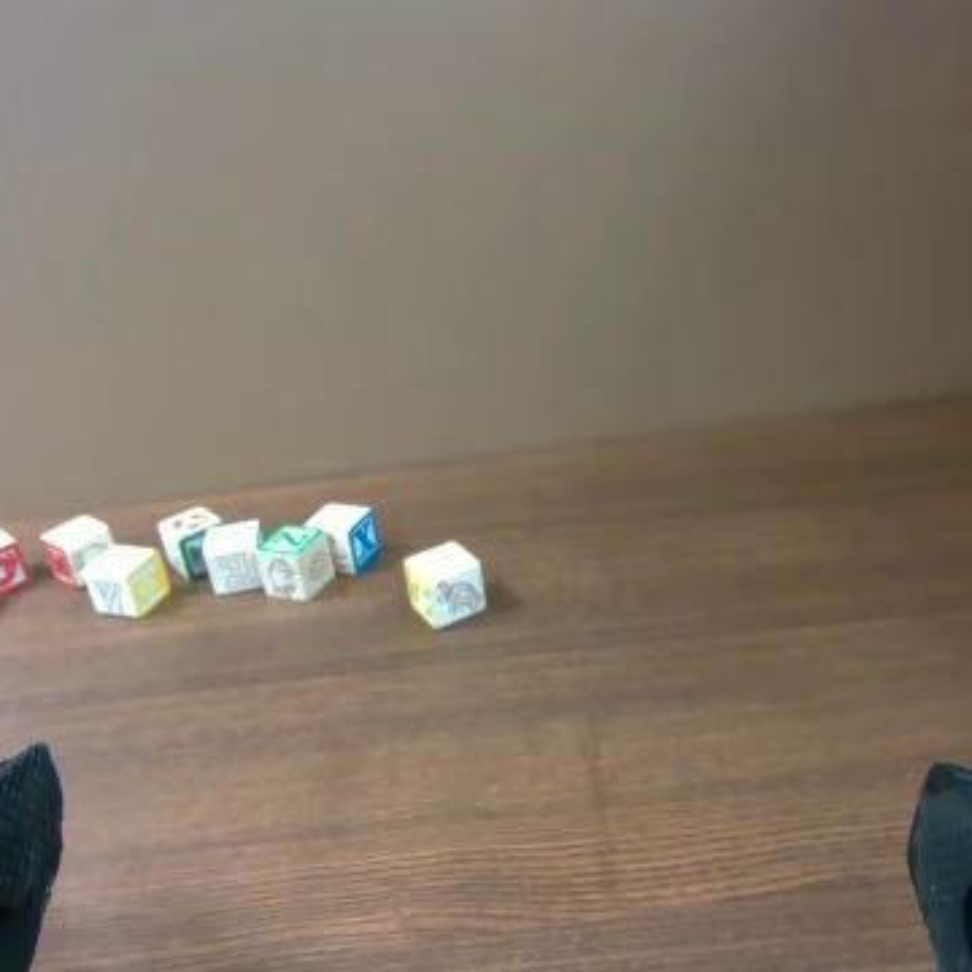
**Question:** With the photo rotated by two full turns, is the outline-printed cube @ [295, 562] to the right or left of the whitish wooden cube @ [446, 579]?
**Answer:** left

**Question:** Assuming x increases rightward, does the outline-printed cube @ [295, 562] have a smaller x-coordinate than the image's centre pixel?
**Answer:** yes

